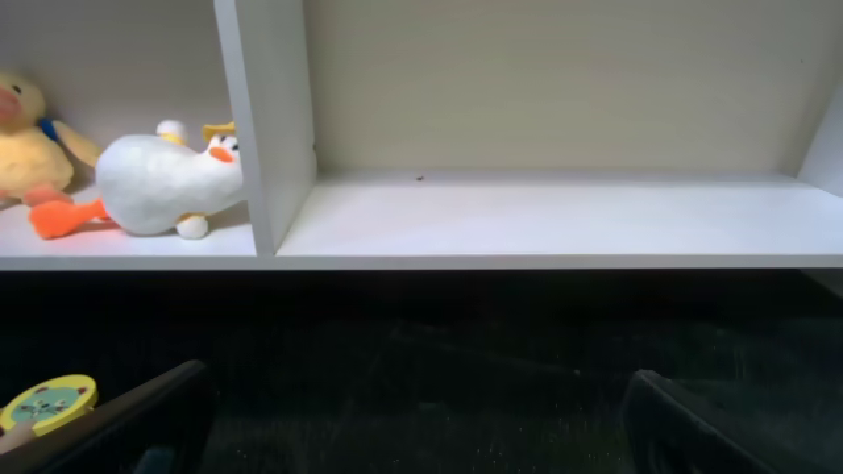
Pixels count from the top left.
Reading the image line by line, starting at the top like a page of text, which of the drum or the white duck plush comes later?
the drum

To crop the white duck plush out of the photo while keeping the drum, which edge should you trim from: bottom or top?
top

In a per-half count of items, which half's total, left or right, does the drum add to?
left

